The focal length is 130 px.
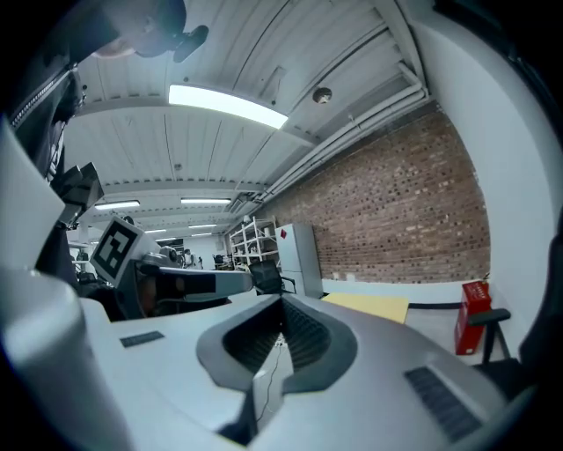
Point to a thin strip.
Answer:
(435, 306)

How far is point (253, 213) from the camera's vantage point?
468.2cm

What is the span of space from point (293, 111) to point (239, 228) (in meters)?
4.069

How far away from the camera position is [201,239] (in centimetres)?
478.9

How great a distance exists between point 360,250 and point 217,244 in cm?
513.0

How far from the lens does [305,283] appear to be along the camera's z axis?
210.2 centimetres

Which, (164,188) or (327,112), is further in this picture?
(164,188)

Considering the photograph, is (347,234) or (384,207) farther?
(347,234)

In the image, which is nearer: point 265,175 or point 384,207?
point 384,207

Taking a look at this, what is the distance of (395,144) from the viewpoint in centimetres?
123.6

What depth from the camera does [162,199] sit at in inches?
106.61

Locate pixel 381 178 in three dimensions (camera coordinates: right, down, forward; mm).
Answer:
(1315, -671, 1480)

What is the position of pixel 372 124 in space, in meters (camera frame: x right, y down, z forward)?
(1.146, -1.331, 1.250)

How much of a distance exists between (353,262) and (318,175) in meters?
1.616

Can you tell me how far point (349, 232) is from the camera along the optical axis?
194.6 cm

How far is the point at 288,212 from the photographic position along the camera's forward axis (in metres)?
3.124

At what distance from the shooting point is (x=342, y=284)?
207.8cm

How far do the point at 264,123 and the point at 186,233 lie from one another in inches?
193.59
